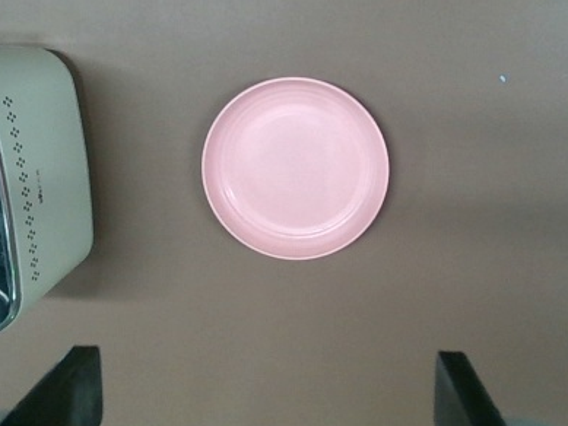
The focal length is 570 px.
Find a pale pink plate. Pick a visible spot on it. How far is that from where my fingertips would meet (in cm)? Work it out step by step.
Where the fingertips would meet: at (269, 381), depth: about 16.4 cm
Pale pink plate: at (294, 167), depth: about 62.0 cm
Ahead = object depth - fingertip depth = 62.0 - 16.4 = 45.6 cm
Right of the fingertips: about -0.2 cm
Down from the fingertips: about -6.4 cm
Total distance = sqrt(ahead^2 + right^2 + down^2) = sqrt(45.6^2 + (-0.2)^2 + (-6.4)^2) = 46.0 cm
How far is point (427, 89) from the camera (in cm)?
59.7
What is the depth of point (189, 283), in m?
0.66
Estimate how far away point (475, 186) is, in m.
0.61
